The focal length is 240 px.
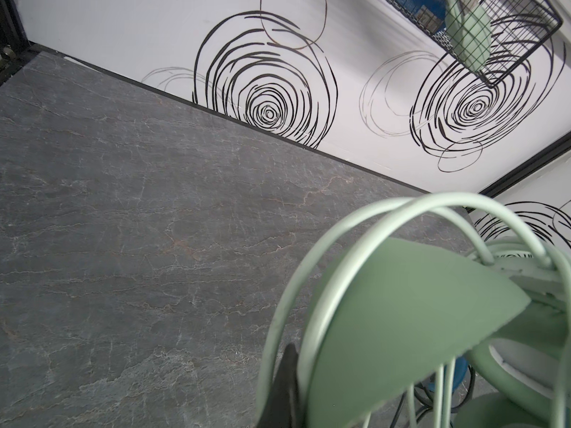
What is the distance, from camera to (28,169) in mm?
323

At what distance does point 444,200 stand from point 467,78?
61.4 centimetres

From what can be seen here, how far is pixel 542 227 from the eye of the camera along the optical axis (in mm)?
622

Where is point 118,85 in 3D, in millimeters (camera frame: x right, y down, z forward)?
(-294, -214, 455)

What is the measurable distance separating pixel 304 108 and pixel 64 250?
1.580ft

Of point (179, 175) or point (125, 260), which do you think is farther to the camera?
point (179, 175)

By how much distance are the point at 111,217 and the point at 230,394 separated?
0.833ft

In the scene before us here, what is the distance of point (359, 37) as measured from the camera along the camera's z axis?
45.4 cm

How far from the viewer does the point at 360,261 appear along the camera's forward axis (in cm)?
7.4

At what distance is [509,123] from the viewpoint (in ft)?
1.895

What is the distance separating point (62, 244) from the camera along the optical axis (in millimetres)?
294

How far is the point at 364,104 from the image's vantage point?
55.3 cm

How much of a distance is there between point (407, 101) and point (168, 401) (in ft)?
2.169

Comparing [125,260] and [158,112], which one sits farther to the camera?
[158,112]

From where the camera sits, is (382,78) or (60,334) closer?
(60,334)

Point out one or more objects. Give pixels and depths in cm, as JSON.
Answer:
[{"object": "green headband", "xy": [298, 375], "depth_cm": 7.5}]

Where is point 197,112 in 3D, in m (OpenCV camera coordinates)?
(-0.173, -0.189, 0.497)

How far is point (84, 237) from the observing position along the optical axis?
12.06 inches
